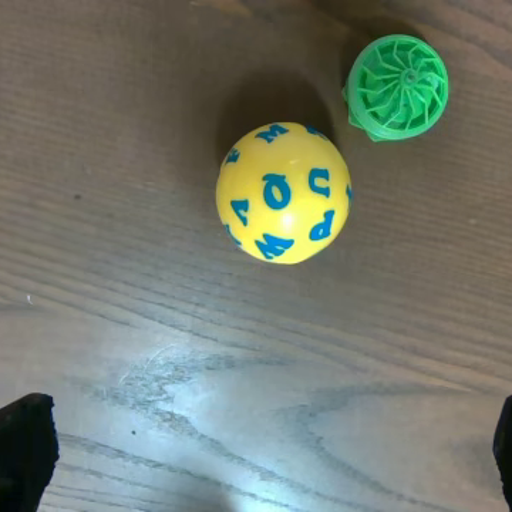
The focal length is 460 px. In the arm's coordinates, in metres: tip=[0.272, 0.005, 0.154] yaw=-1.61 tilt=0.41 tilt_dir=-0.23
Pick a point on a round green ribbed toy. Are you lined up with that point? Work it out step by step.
Round green ribbed toy: at (397, 87)
Going straight down, the gripper lands at: (244, 300)
Gap right in the image ≈ 0.074 m
Gap up in the image ≈ 0.110 m
Image right, in the arm's axes = (cos(yaw), sin(yaw)) = (cos(-1.61), sin(-1.61)) = (-0.039, -0.999)
Image up, in the arm's axes = (-sin(yaw), cos(yaw)) = (0.999, -0.039)
Move = gap right × image right + gap up × image up = 0.074 × (-0.039, -0.999) + 0.110 × (0.999, -0.039) = (0.107, -0.078) m
New position = tip + move = (0.272, 0.005) + (0.107, -0.078) = (0.379, -0.073) m
Distance to move = √(0.107² + (-0.078)²) = 0.132 m
Lined up (within 0.02 m)? 0.132 ≥ 0.02, so no
